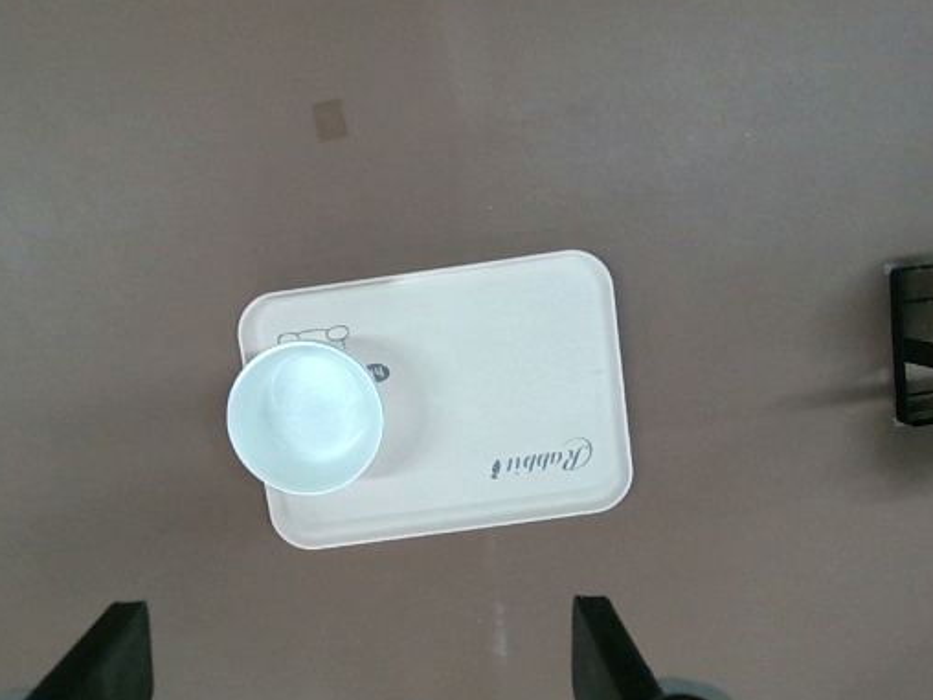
[request] 200 mm of clearance, enough for the white bowl near (303, 403)?
[reply] Yes.
